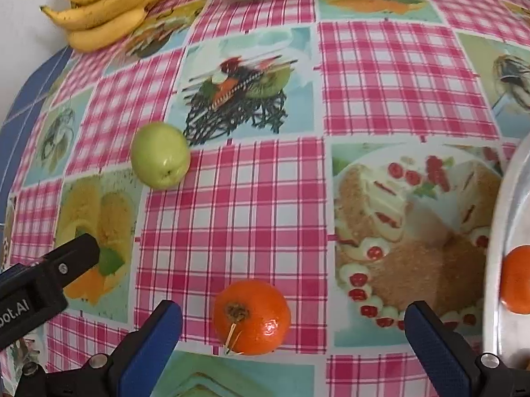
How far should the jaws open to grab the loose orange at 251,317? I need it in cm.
around 3.6 centimetres
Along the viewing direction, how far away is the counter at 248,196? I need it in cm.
around 15.9 centimetres
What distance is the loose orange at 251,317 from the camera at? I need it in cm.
around 11.0 centimetres
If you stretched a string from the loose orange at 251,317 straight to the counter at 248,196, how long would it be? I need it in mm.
around 74 millimetres
